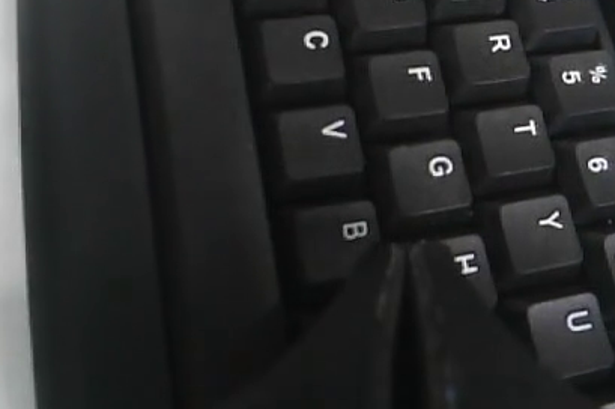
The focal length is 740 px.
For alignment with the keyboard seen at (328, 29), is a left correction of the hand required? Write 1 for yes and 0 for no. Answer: 1
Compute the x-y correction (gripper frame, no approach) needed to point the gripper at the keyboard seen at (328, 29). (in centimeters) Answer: Move the gripper 1.4 cm to the left and 4.2 cm up.
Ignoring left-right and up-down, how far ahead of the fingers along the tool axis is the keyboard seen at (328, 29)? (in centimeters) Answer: Close to 3.9 cm.
